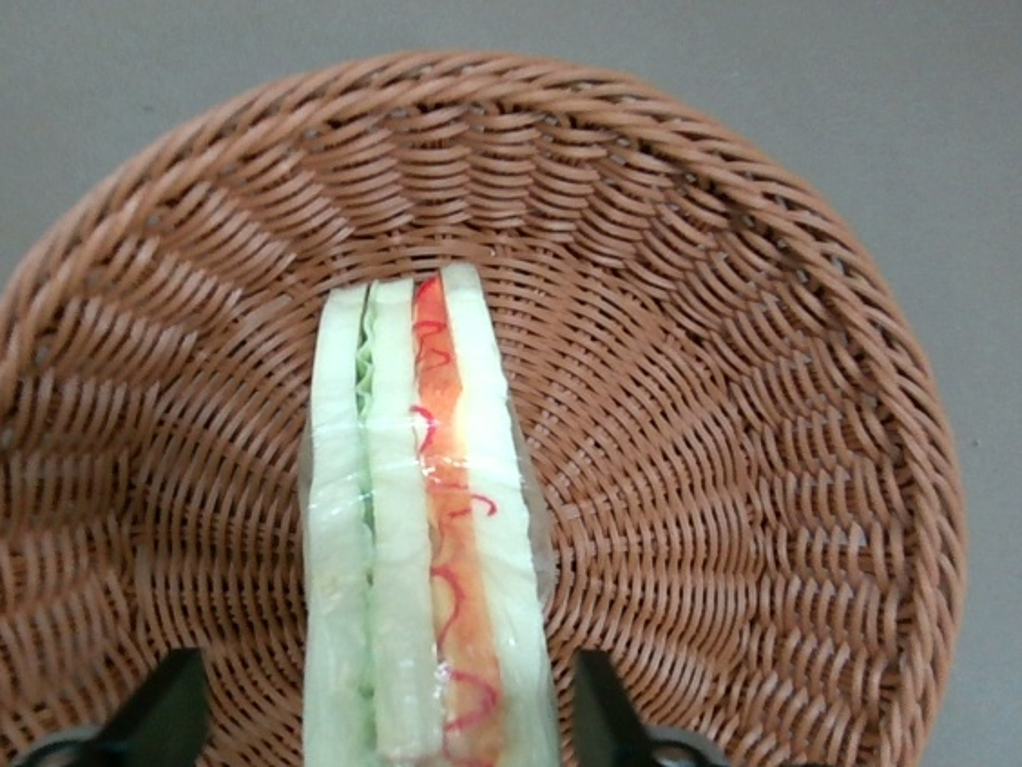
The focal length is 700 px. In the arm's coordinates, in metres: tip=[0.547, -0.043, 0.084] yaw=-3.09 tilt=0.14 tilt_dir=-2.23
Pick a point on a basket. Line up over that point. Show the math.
Basket: pixel (732, 363)
Spot straight below the gripper: (394, 669)
Gap right in the picture ≈ 0.116 m
Gap up in the picture ≈ 0.073 m
Picture right, in the arm's axes = (cos(yaw), sin(yaw)) = (cos(-3.09), sin(-3.09)) = (-0.999, -0.052)
Picture up, in the arm's axes = (-sin(yaw), cos(yaw)) = (0.052, -0.999)
Move = gap right × picture right + gap up × picture up = 0.116 × (-0.999, -0.052) + 0.073 × (0.052, -0.999) = (-0.112, -0.079) m
New position = tip + move = (0.547, -0.043) + (-0.112, -0.079) = (0.435, -0.122) m
Length of the move = √((-0.112)² + (-0.079)²) = 0.137 m
Lined up before the move (within 0.02 m)? 0.137 ≥ 0.02, so no
